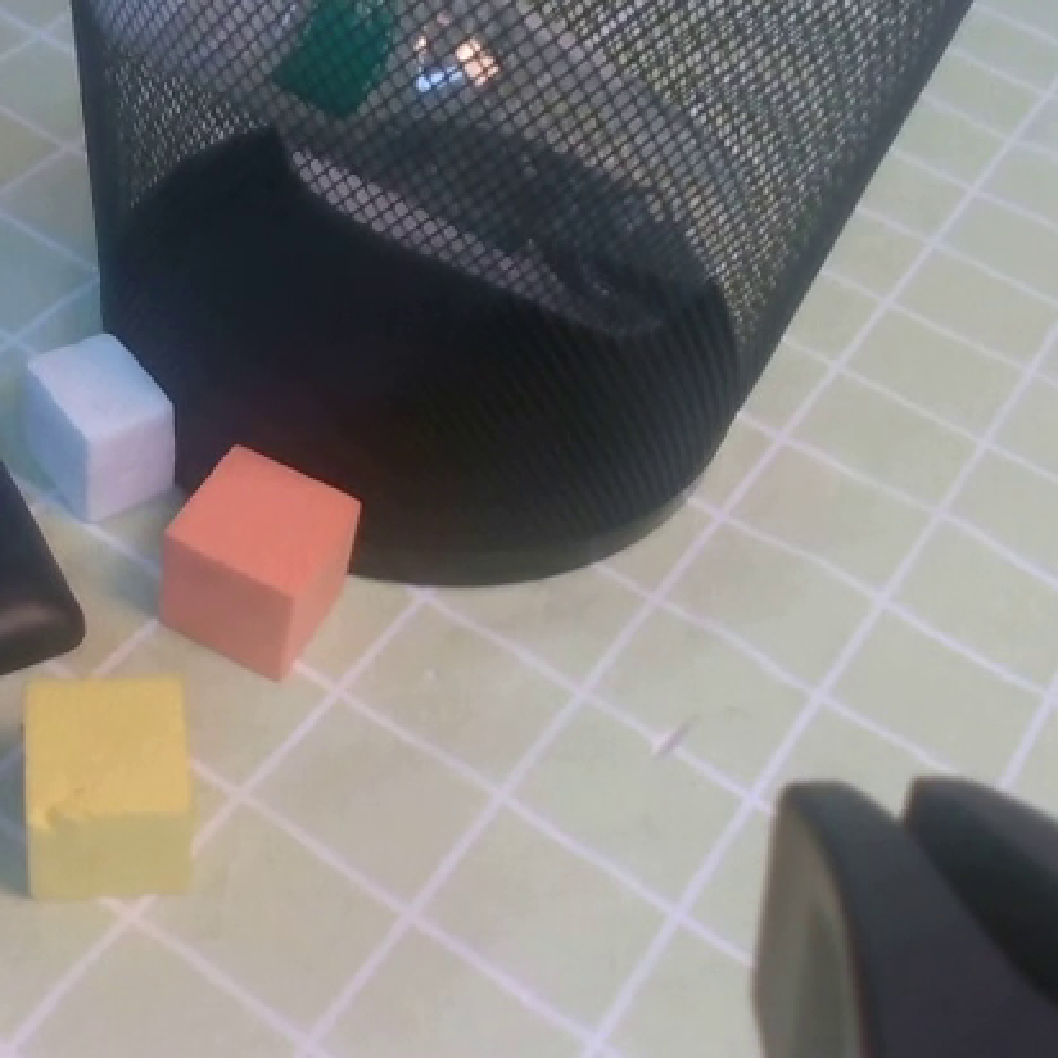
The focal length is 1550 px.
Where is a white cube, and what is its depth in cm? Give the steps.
Position in the image: (98, 417)
Edge pixels: (62, 349), (138, 501)
Size in the image = √((138 - 62)² + (501 - 349)²) = 170 px
True size ≈ 4.3 cm
Depth = focal length × true size / size in the image = 1550 × 4.3 / 170 = 39.2 cm
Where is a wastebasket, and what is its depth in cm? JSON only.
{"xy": [463, 240], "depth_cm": 32.8}
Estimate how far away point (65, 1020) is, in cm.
32.3
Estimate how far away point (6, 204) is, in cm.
47.6
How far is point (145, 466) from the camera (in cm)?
39.7
